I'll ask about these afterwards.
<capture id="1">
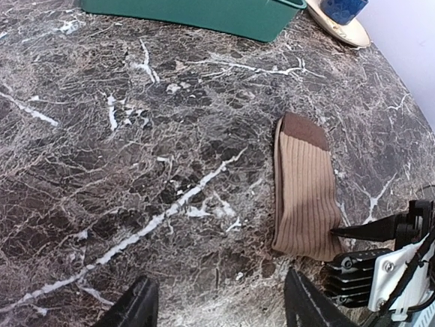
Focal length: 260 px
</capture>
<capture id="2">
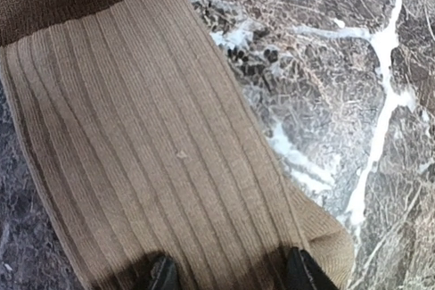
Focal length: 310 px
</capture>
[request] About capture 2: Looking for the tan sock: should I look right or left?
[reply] left
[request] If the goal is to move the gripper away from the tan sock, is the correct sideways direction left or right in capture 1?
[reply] left
